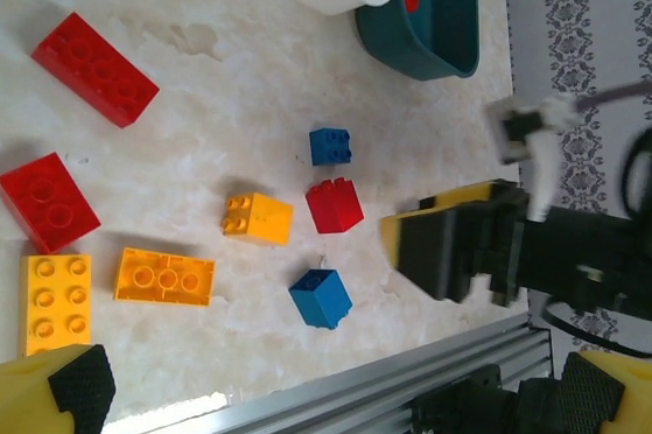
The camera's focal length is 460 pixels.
- Sorting the image centre and the red lego at (76, 54) by x ascending, which comes first, the object or the centre?
- the object
- Seen from the camera, does reaching the yellow brick at (55, 303) from its right put the hand between the blue lego at (320, 295) and the yellow brick at (55, 303)?
- yes
- After spinning the image half a turn, is the yellow brick at (55, 303) on the left-hand side?
- no
- To help someone find the red lego at (76, 54), should I tell them to look right of the blue lego at (320, 295) in the image?
- no
- Suppose a depth-based mist overlay is applied to the picture. Which of the blue lego at (320, 295) or the yellow brick at (55, 303) would be hidden less by the mist?
- the yellow brick
